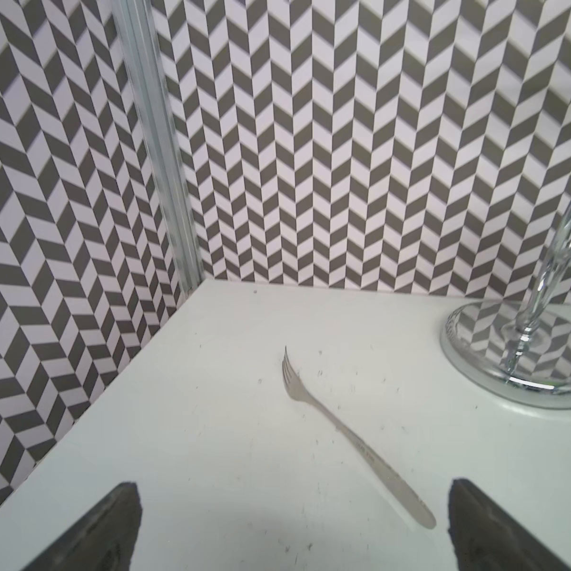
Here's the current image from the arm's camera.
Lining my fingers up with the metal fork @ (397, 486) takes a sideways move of 8.8 cm to the right.
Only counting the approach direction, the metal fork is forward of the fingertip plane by 8.7 cm.
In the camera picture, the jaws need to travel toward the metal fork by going down.
